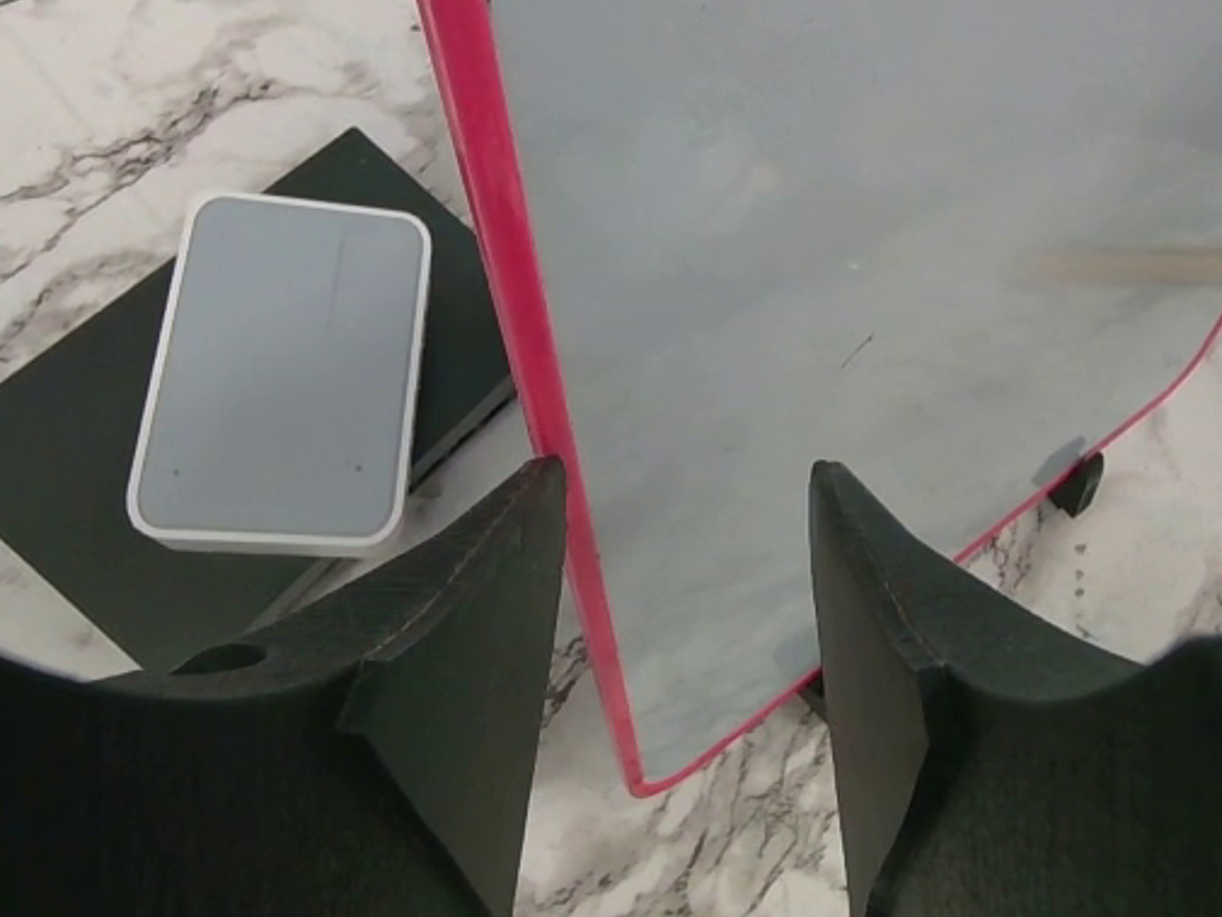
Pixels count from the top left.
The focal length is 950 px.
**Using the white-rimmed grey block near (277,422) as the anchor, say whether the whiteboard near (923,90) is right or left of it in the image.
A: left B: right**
B: right

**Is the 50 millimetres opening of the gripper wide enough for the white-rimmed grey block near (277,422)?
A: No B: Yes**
A: No

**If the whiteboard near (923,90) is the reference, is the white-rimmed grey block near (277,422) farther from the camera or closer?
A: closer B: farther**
B: farther

